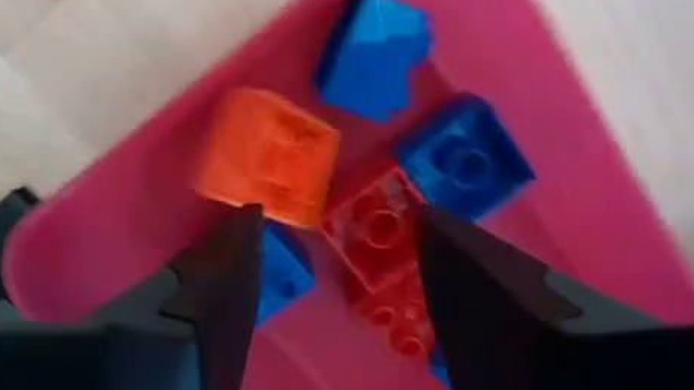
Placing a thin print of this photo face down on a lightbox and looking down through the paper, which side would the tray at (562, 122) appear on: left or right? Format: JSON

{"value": "left"}

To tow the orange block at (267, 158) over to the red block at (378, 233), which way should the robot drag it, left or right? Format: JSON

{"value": "right"}

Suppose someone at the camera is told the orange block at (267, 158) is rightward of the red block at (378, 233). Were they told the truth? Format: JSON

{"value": "no"}

